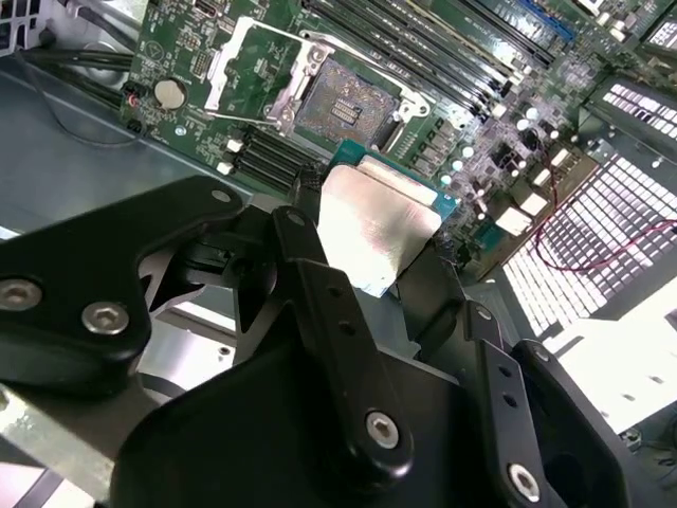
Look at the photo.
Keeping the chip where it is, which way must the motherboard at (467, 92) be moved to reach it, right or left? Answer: left
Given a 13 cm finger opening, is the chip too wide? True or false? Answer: false
